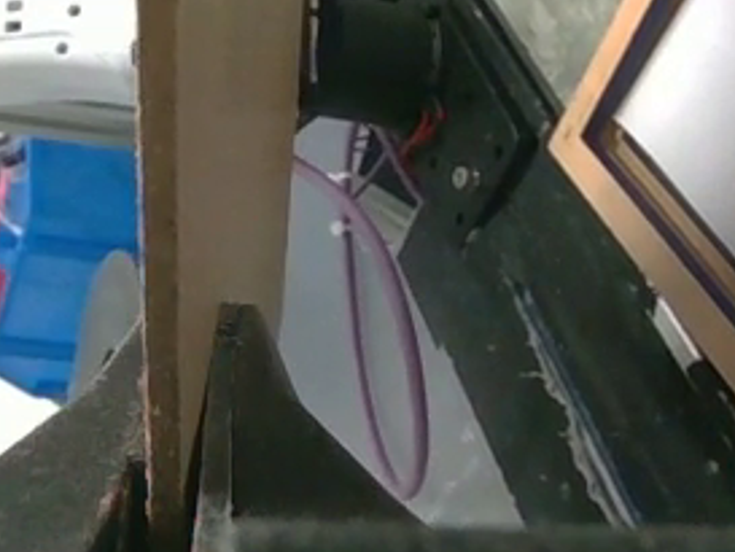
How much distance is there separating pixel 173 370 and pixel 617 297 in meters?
0.379

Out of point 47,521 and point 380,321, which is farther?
point 380,321

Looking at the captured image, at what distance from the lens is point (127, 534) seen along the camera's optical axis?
0.075 metres

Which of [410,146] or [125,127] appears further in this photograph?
[125,127]

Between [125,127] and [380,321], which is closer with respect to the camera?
[380,321]

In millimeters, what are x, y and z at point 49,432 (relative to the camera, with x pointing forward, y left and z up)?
(96, 27, -13)

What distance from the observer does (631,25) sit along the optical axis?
43.8 centimetres

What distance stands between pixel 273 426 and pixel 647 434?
0.360m

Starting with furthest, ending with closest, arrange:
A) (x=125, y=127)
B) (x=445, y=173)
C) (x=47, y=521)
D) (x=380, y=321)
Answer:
(x=125, y=127)
(x=380, y=321)
(x=445, y=173)
(x=47, y=521)

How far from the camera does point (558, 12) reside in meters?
0.511

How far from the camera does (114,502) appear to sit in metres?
0.081

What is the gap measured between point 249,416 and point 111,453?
0.045 ft

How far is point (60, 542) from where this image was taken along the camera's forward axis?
7.3 cm

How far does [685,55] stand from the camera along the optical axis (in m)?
0.435

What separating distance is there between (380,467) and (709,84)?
10.86 inches

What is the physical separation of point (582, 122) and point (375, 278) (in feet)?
0.654

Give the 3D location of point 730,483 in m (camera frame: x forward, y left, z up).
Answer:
(0.404, -0.118, -0.067)

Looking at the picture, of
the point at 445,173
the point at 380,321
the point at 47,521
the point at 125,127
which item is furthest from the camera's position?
the point at 125,127

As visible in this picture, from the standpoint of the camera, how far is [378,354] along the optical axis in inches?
24.61

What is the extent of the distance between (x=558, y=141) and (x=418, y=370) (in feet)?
0.511

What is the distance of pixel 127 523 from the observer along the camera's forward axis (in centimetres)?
8.0

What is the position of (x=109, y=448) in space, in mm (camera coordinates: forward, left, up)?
(93, 21, -14)

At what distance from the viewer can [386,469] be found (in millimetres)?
607
